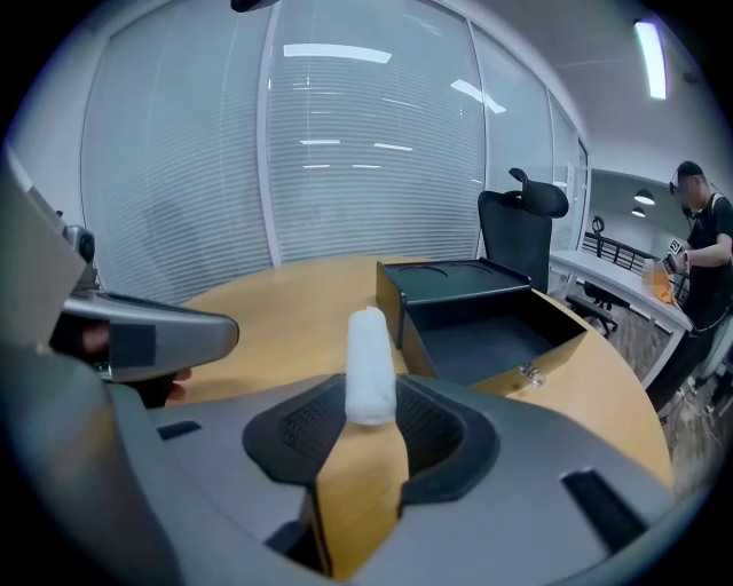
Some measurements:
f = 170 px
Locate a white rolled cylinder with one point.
(371, 365)
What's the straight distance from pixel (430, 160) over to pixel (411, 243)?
about 391mm
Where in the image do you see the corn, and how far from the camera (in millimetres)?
no corn visible
